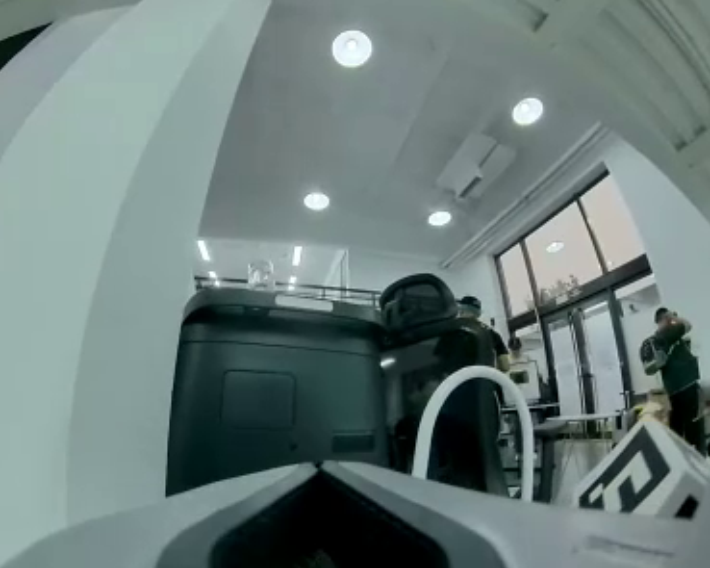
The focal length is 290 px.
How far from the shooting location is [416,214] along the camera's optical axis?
6.75m

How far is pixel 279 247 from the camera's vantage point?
693.5cm

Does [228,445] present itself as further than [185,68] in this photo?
Yes

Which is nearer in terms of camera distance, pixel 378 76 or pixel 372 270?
pixel 378 76

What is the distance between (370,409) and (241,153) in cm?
574.5

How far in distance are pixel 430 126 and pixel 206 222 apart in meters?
5.25

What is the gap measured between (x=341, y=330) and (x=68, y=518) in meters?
0.61

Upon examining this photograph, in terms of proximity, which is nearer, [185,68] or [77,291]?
[77,291]

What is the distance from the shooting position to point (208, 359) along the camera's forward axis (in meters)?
0.54

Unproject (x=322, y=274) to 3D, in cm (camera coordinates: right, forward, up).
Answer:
(-77.5, 697.8, 24.0)

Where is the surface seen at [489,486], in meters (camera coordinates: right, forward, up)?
(0.384, 0.654, -0.527)

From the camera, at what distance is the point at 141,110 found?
0.830ft

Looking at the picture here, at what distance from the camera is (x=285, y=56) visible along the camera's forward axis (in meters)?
3.90

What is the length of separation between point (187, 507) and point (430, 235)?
7.65 m

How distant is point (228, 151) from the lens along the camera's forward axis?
5081mm

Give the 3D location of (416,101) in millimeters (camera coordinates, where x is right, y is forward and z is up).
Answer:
(1102, 4673, 3107)

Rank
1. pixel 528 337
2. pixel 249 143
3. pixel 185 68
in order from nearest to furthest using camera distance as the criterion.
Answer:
pixel 185 68 < pixel 249 143 < pixel 528 337

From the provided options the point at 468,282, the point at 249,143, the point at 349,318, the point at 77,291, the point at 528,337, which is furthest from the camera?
the point at 468,282

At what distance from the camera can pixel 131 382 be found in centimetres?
22.6

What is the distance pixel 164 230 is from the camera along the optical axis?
31.0 cm

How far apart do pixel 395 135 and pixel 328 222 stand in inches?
97.58

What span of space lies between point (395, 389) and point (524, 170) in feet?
21.39

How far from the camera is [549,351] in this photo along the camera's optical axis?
563.1cm
